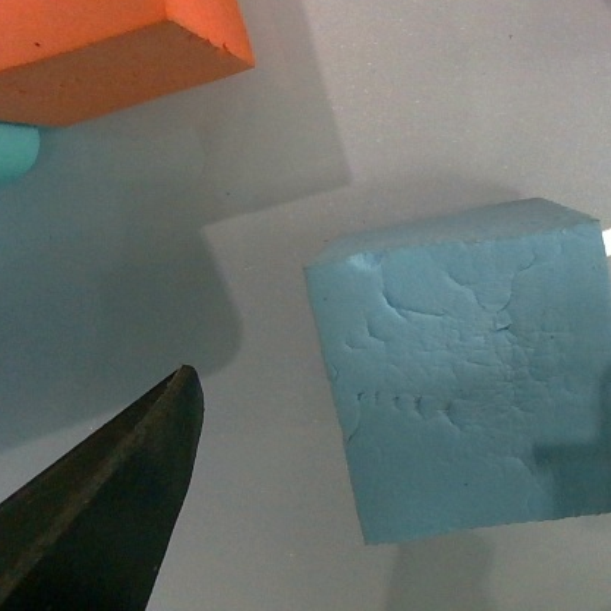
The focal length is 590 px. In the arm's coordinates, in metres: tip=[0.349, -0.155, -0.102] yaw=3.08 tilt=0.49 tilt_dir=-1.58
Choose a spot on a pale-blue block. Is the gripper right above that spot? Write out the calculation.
Pale-blue block: pixel (472, 375)
Going straight down, the gripper lands at: (424, 378)
Error right in the picture ≈ 0.009 m
Error up in the picture ≈ 0.001 m
Picture right, in the arm's axes = (cos(yaw), sin(yaw)) = (cos(3.08), sin(3.08)) = (-0.998, 0.062)
Picture up, in the arm's axes = (-sin(yaw), cos(yaw)) = (-0.062, -0.998)
Move = error right * picture right + error up * picture up = 0.009 * (-0.998, 0.062) + 0.001 * (-0.062, -0.998) = (-0.009, 0.000) m
New position = tip + move = (0.349, -0.155) + (-0.009, 0.000) = (0.340, -0.155) m
Length of the move = sqrt((-0.009)^2 + 0.000^2) = 0.009 m
Lined up (within 0.02 m)? 0.009 < 0.02, so yes
